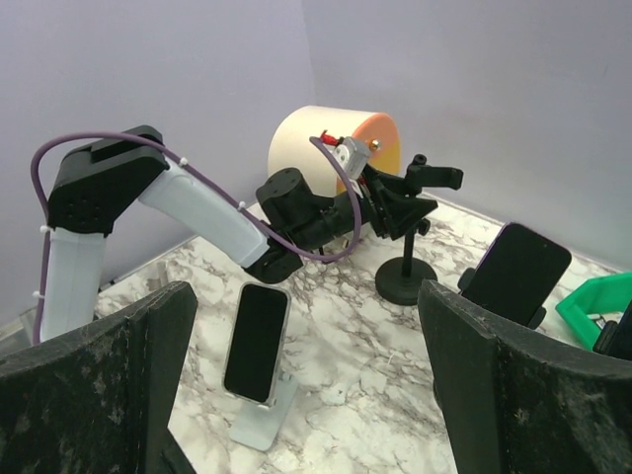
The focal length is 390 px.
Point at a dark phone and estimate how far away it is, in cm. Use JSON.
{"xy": [523, 266], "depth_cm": 38.3}
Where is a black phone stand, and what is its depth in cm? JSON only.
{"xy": [400, 276], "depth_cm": 70.4}
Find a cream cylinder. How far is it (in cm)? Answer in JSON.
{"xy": [290, 150], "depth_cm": 70.8}
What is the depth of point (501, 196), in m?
0.791
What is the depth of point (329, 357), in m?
0.612
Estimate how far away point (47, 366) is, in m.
0.071
